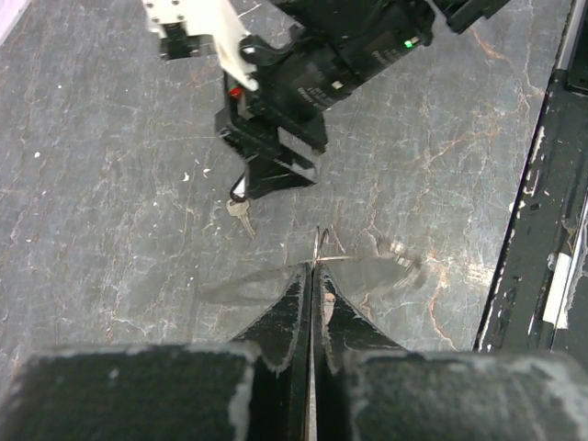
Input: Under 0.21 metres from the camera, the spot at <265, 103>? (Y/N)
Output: N.
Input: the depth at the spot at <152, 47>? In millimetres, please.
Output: 532 millimetres.
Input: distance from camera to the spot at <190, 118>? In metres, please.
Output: 0.490 metres.
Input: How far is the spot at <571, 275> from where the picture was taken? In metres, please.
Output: 0.366 metres.
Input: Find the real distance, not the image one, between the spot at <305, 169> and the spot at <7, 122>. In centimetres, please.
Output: 43.9 centimetres.
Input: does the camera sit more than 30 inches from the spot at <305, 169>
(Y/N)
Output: N.
